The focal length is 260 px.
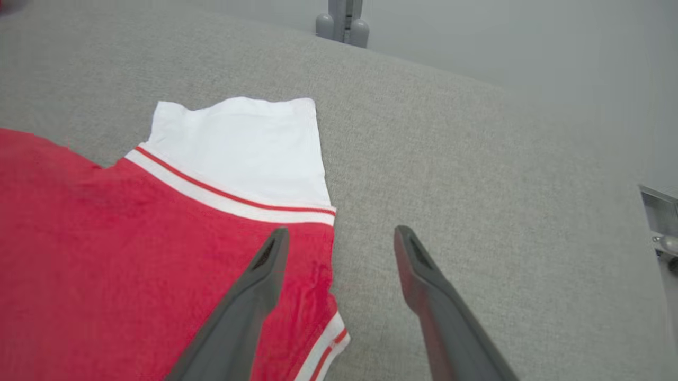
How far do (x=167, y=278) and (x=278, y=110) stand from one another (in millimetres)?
160

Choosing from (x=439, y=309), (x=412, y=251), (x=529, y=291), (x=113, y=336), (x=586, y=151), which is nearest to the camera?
(x=439, y=309)

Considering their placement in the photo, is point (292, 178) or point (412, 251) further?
point (292, 178)

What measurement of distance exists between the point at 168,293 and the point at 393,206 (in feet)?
0.552

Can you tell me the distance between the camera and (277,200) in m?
0.196

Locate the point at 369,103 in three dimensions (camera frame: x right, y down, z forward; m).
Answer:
(0.030, -0.107, 0.258)

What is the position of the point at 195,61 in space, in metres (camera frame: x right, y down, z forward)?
(-0.145, -0.152, 0.258)

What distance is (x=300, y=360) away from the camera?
0.158 meters

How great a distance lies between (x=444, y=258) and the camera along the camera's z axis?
196mm

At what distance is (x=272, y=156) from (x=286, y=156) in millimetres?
11

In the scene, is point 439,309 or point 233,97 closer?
point 439,309

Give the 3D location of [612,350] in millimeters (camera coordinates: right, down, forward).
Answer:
(206, 106, 185)

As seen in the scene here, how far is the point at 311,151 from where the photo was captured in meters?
0.217

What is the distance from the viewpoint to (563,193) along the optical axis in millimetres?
240

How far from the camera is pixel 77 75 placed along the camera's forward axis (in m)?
0.236

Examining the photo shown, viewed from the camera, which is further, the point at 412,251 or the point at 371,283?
the point at 371,283

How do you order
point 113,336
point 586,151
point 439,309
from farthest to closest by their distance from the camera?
point 586,151
point 113,336
point 439,309

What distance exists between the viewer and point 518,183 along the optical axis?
0.236 m

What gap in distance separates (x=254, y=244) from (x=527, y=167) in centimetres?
25.7

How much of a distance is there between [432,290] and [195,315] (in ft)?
0.495

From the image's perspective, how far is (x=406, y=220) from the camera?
205 millimetres

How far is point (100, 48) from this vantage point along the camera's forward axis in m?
0.256

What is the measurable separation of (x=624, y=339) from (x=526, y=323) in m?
0.088
